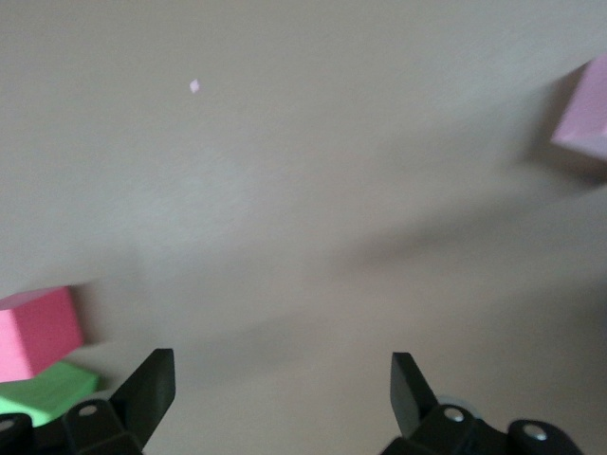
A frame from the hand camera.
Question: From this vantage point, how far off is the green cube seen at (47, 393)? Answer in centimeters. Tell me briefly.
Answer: Somewhere near 32.2 centimeters.

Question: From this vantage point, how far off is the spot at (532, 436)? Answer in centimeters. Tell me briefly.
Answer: Somewhere near 9.3 centimeters.

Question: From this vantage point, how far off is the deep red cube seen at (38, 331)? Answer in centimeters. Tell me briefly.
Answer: Somewhere near 31.0 centimeters.

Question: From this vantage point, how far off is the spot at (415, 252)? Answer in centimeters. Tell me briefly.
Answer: Somewhere near 29.7 centimeters.

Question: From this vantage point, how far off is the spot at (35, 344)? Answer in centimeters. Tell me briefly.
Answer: Somewhere near 30.5 centimeters.

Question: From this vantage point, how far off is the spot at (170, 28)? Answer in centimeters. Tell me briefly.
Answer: Somewhere near 29.0 centimeters.

